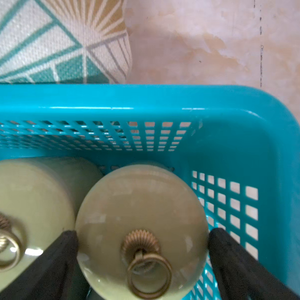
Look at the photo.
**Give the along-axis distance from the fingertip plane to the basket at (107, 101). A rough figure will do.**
2 cm

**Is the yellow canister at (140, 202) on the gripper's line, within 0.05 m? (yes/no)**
Yes

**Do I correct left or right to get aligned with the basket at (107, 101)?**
Left

